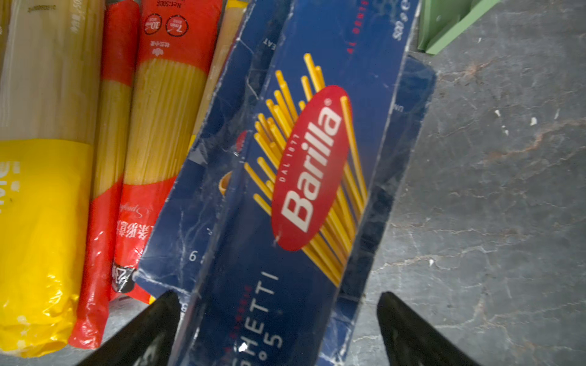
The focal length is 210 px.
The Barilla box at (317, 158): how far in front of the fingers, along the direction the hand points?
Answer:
About 3.0 centimetres
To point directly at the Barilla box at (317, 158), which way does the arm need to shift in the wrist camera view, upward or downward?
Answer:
Up
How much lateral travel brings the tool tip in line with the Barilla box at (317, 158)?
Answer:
Right 1.6 centimetres
